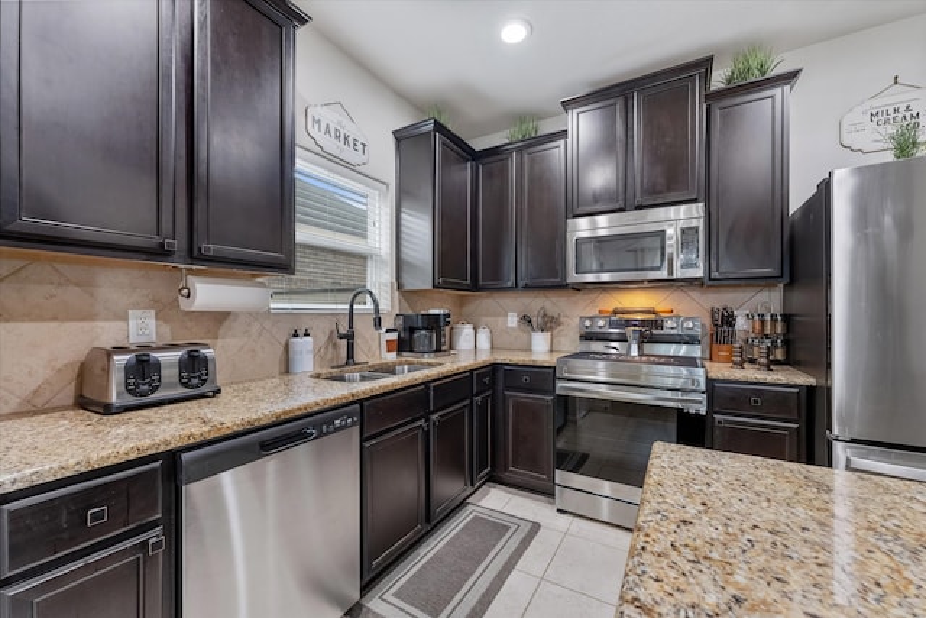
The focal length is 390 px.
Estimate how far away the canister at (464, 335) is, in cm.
331.4
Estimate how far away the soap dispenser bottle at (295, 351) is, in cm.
207.6
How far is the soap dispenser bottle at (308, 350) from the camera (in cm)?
212.5
